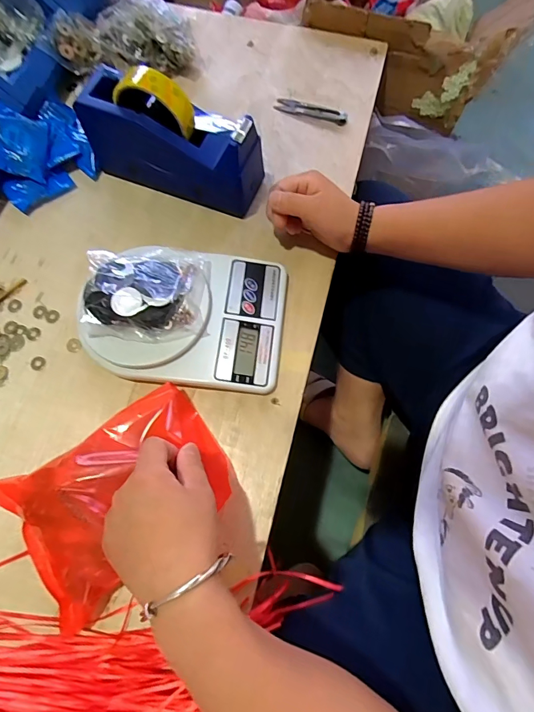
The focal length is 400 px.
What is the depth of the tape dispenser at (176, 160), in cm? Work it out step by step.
Opposite edges: (73, 108), (264, 176)
Physical size: about 22.9 cm
Apparent size = sqrt((264 - 73)^2 + (176 - 108)^2) = 203 px
Distance = focal length * physical size / apparent size = 400 * 22.9 / 203 = 45.1 cm
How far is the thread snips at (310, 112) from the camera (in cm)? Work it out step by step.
Opposite edges: (275, 103), (347, 121)
Physical size: about 10.1 cm
Apparent size = sqrt((347 - 275)^2 + (121 - 103)^2) = 74 px
Distance = focal length * physical size / apparent size = 400 * 10.1 / 74 = 54.6 cm
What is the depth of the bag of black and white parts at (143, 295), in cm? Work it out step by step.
Opposite edges: (83, 290), (207, 290)
Physical size: about 12.7 cm
Apparent size = 207 - 83 = 124 px
Distance = focal length * physical size / apparent size = 400 * 12.7 / 124 = 41.0 cm
